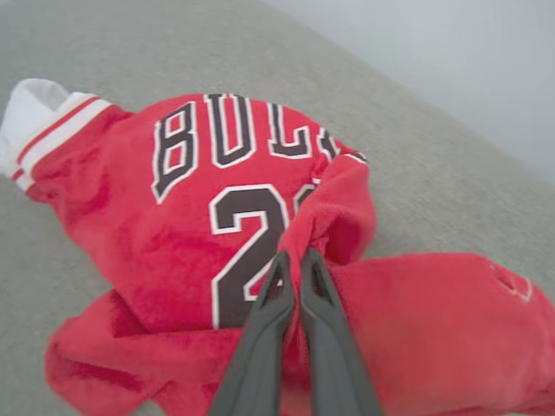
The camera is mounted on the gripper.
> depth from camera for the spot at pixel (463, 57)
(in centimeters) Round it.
~36 cm
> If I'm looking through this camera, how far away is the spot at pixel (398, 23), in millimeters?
~389 mm
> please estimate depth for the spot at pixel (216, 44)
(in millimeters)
~359 mm
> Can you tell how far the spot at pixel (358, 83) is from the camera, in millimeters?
~341 mm
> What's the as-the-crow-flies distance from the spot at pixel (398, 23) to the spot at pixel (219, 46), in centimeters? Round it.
~23 cm
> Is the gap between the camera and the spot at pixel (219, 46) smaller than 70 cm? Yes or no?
yes
